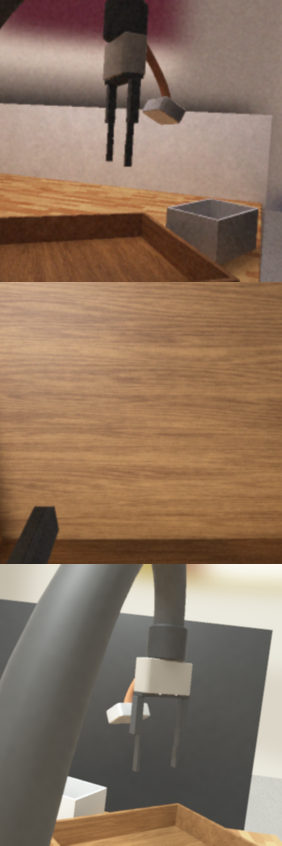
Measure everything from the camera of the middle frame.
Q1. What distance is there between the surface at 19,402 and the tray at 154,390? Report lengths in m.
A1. ~0.105 meters

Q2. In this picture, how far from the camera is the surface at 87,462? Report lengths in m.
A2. ~0.268 meters

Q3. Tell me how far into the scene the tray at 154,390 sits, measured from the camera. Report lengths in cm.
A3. ~23.7 centimeters

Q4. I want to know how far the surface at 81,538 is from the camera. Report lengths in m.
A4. ~0.312 meters

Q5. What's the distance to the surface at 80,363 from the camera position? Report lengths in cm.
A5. ~22.7 centimeters

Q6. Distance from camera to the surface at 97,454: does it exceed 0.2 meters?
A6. yep

